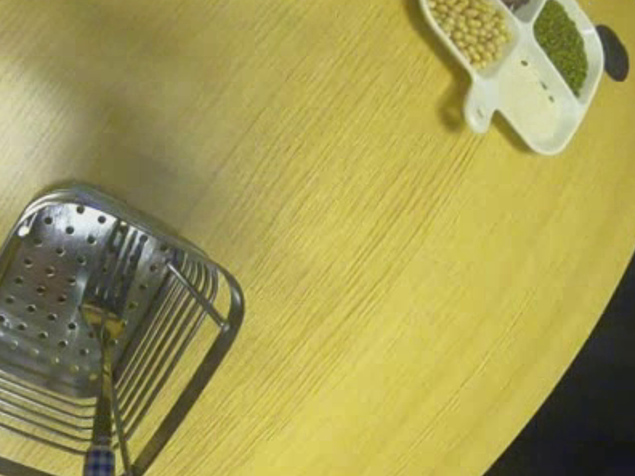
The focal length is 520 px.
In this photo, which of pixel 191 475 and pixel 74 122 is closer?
pixel 74 122

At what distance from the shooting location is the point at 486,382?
352 mm

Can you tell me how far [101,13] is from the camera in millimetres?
215

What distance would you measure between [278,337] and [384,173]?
4.60 inches

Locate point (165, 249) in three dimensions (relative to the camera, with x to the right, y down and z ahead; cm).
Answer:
(-7.1, 0.5, 24.0)

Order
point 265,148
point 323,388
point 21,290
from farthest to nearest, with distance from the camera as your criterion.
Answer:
point 323,388 > point 265,148 > point 21,290

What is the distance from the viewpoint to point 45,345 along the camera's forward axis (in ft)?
0.72

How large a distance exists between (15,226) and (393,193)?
197 millimetres

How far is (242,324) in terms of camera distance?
26.4 centimetres

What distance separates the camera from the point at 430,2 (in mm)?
269

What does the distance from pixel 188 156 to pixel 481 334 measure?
22.8 cm

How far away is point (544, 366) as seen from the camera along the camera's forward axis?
379mm

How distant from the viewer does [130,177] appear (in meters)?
0.23

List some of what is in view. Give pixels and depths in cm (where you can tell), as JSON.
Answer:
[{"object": "holder", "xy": [87, 342], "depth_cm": 22.9}, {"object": "fork", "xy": [101, 475]}]

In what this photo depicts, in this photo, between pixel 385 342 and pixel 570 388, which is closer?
pixel 385 342

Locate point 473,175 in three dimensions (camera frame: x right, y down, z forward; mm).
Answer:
(99, -46, 317)

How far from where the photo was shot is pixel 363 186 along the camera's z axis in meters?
0.28

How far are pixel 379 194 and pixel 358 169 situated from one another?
0.066 ft
